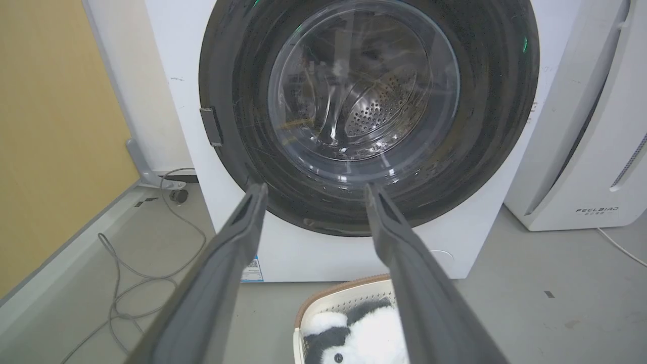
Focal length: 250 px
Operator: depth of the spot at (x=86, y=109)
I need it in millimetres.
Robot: 777 millimetres
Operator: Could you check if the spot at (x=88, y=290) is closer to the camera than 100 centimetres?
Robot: yep
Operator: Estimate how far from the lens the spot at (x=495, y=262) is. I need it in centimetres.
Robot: 69.5 centimetres
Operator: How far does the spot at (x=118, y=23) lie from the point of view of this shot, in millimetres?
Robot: 780 millimetres
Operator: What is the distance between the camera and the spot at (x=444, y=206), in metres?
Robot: 0.444 metres
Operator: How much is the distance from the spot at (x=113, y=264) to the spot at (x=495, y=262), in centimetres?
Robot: 115.6 centimetres
